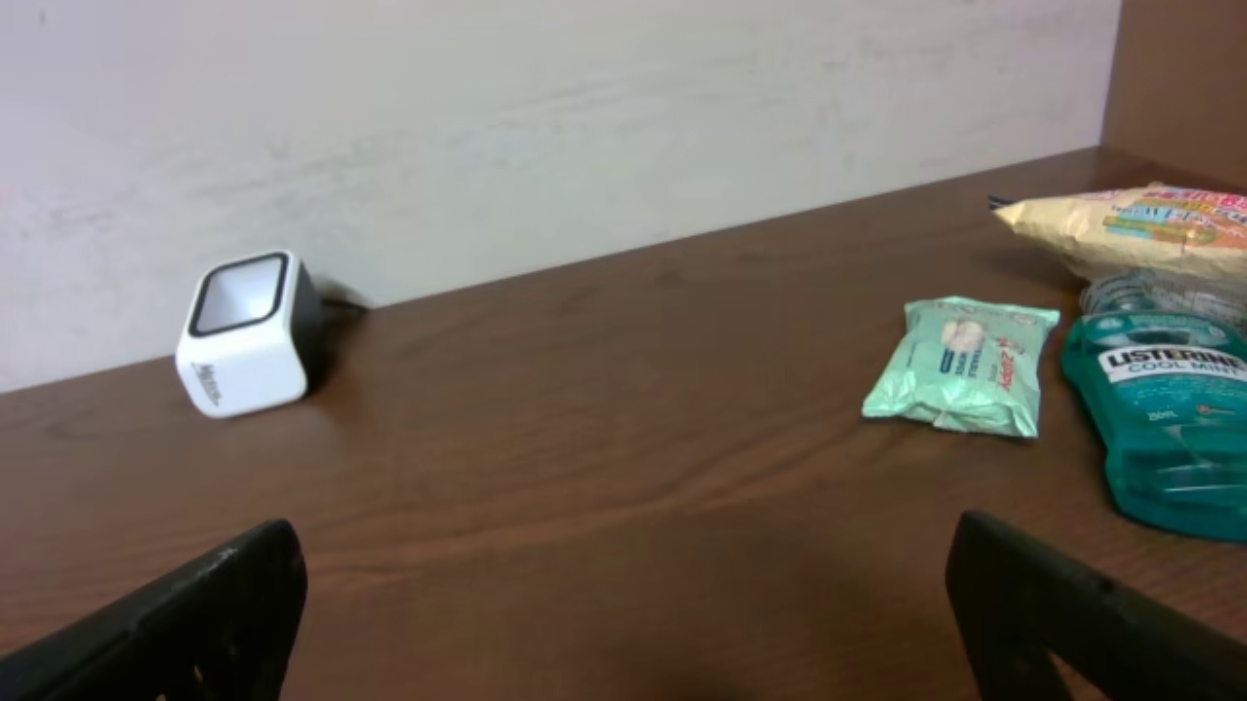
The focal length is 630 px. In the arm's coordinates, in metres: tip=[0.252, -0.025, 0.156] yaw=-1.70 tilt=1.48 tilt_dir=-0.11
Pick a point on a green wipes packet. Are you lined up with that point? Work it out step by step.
Green wipes packet: at (969, 365)
Where the gripper would land, going straight down: below the image
Gap right in the image ≈ 0.159 m
Gap up in the image ≈ 0.219 m
Image right, in the arm's axes = (cos(yaw), sin(yaw)) = (cos(-1.70), sin(-1.70)) = (-0.129, -0.992)
Image up, in the arm's axes = (-sin(yaw), cos(yaw)) = (0.992, -0.129)
Move = gap right × image right + gap up × image up = 0.159 × (-0.129, -0.992) + 0.219 × (0.992, -0.129) = (0.197, -0.186) m
Target = tip + move = (0.252, -0.025) + (0.197, -0.186) = (0.449, -0.211) m
Length of the move = √(0.197² + (-0.186)²) = 0.271 m
Lined up (within 0.02 m)? 0.271 ≥ 0.02, so no
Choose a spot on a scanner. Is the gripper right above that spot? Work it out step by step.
Scanner: at (246, 337)
Where the gripper would land, going straight down: below the image
Gap right in the image ≈ -0.291 m
Gap up in the image ≈ 0.326 m
Image right, in the arm's axes = (cos(yaw), sin(yaw)) = (cos(-1.70), sin(-1.70)) = (-0.129, -0.992)
Image up, in the arm's axes = (-sin(yaw), cos(yaw)) = (0.992, -0.129)
Move = gap right × image right + gap up × image up = -0.291 × (-0.129, -0.992) + 0.326 × (0.992, -0.129) = (0.361, 0.247) m
Target = tip + move = (0.252, -0.025) + (0.361, 0.247) = (0.613, 0.222) m
Length of the move = √(0.361² + 0.247²) = 0.437 m
Lined up (within 0.02 m)? 0.437 ≥ 0.02, so no
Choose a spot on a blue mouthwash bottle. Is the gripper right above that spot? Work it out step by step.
Blue mouthwash bottle: at (1170, 417)
Where the gripper would land, going straight down: below the image
Gap right in the image ≈ 0.211 m
Gap up in the image ≈ 0.153 m
Image right, in the arm's axes = (cos(yaw), sin(yaw)) = (cos(-1.70), sin(-1.70)) = (-0.129, -0.992)
Image up, in the arm's axes = (-sin(yaw), cos(yaw)) = (0.992, -0.129)
Move = gap right × image right + gap up × image up = 0.211 × (-0.129, -0.992) + 0.153 × (0.992, -0.129) = (0.125, -0.229) m
Target = tip + move = (0.252, -0.025) + (0.125, -0.229) = (0.377, -0.254) m
Length of the move = √(0.125² + (-0.229)²) = 0.261 m
Lined up (within 0.02 m)? 0.261 ≥ 0.02, so no
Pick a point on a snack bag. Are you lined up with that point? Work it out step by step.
Snack bag: at (1140, 211)
Where the gripper would land, going straight down: below the image
Gap right in the image ≈ 0.273 m
Gap up in the image ≈ 0.274 m
Image right, in the arm's axes = (cos(yaw), sin(yaw)) = (cos(-1.70), sin(-1.70)) = (-0.129, -0.992)
Image up, in the arm's axes = (-sin(yaw), cos(yaw)) = (0.992, -0.129)
Move = gap right × image right + gap up × image up = 0.273 × (-0.129, -0.992) + 0.274 × (0.992, -0.129) = (0.237, -0.306) m
Target = tip + move = (0.252, -0.025) + (0.237, -0.306) = (0.489, -0.331) m
Length of the move = √(0.237² + (-0.306)²) = 0.387 m
Lined up (within 0.02 m)? 0.387 ≥ 0.02, so no
